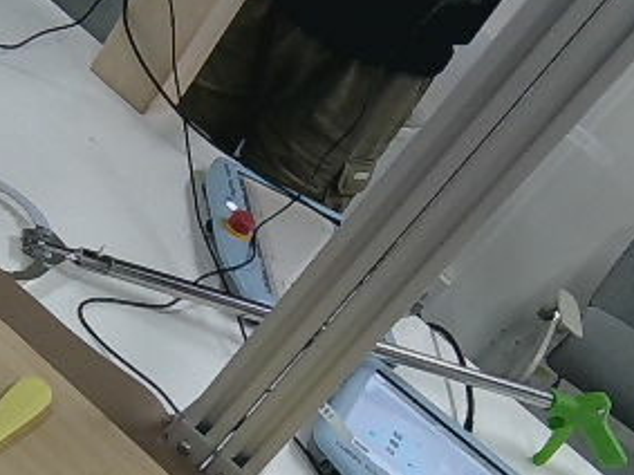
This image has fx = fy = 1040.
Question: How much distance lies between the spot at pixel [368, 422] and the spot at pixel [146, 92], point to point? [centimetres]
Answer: 53.3 centimetres.

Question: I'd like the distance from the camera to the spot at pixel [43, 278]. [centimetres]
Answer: 91.3 centimetres.

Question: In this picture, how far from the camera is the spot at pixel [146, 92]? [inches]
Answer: 51.4 inches.

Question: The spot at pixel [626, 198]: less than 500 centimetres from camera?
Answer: Yep.

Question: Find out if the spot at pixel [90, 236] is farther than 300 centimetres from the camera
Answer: Nope.

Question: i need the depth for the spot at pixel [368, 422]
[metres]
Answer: 1.018 metres.

